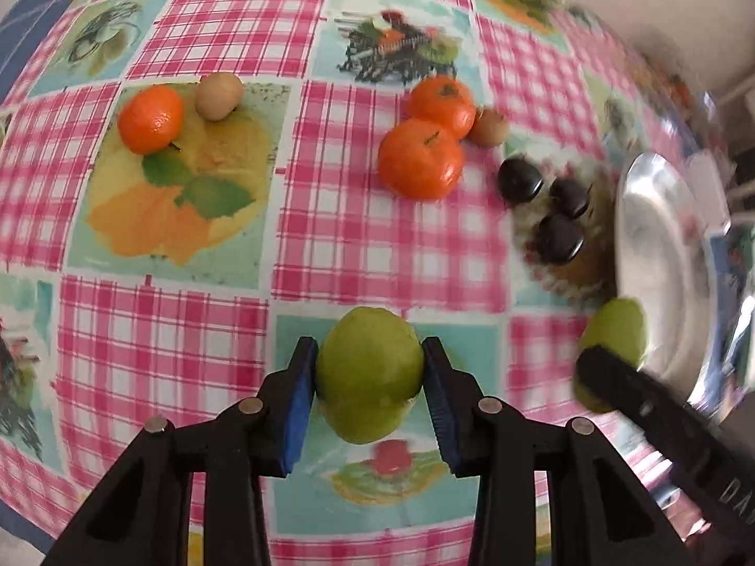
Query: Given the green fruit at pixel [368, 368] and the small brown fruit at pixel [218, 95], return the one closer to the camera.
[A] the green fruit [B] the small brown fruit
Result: A
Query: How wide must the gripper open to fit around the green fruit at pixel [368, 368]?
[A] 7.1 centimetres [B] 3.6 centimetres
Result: B
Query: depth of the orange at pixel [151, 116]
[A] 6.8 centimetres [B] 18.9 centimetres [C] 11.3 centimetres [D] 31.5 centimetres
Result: C
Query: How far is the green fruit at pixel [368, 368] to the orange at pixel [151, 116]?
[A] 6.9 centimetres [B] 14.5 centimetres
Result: B
